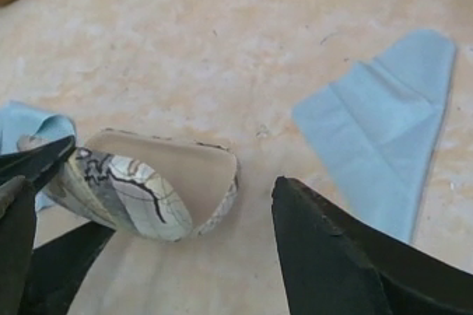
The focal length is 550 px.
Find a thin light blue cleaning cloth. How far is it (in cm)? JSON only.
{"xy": [371, 125], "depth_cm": 40.1}
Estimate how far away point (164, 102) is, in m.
0.485
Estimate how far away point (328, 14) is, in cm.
46.7
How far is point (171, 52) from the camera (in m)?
0.512
